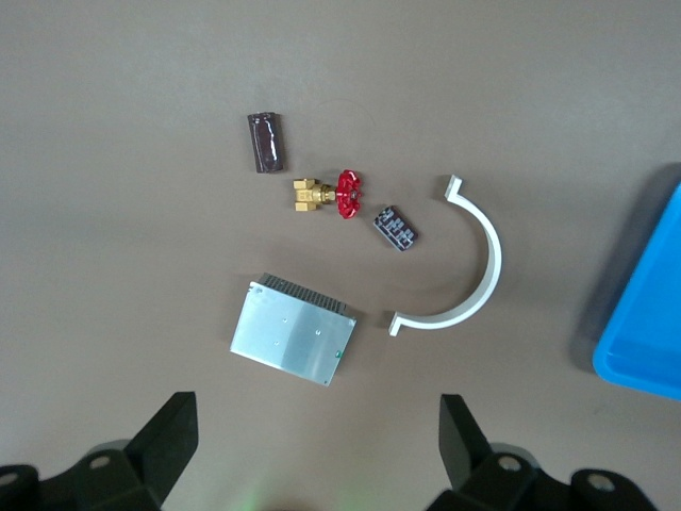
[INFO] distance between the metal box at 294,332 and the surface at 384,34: 34.1 cm
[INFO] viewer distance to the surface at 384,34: 42.1 cm
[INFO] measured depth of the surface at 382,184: 46.8 cm
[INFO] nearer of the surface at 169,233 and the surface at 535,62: the surface at 535,62
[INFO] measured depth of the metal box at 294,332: 49.1 cm
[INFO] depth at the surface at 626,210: 45.6 cm
